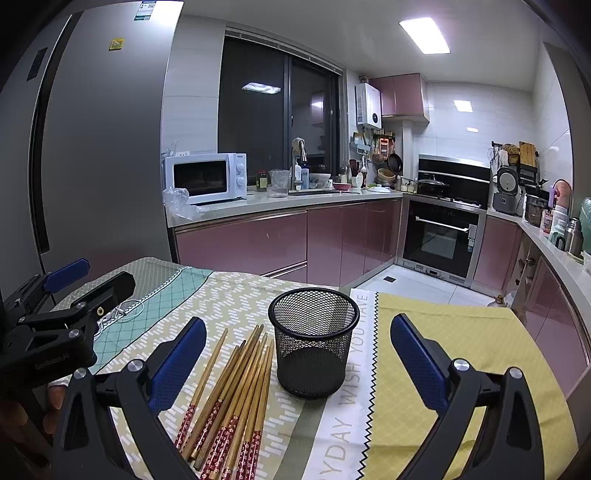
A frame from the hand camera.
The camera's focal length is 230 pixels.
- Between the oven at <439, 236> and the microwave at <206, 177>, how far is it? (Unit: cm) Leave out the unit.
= 207.5
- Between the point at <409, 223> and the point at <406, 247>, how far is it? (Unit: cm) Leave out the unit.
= 26.2
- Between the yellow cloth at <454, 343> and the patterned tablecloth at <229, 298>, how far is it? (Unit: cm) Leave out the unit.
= 39.7
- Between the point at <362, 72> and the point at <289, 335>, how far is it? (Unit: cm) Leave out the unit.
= 298.1
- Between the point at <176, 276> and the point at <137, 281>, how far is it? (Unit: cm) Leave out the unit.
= 11.2
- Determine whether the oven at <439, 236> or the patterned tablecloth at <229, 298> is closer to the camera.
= patterned tablecloth
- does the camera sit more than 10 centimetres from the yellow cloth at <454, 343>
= Yep.
